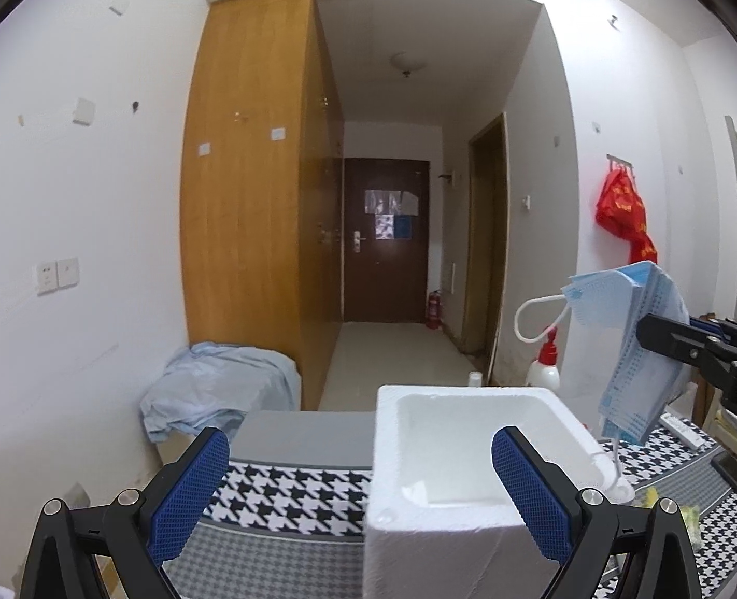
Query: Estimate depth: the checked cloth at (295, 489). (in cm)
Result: Maybe 34.1 centimetres.
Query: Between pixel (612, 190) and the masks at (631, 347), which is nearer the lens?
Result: Looks like the masks at (631, 347).
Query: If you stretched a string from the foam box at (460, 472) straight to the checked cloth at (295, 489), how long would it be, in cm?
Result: Approximately 20.5 centimetres.
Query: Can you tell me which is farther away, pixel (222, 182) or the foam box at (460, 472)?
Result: Pixel (222, 182) is further away.
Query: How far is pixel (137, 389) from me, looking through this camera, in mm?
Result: Depth: 953 millimetres.
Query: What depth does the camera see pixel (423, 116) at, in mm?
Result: Looks like 3286 millimetres.
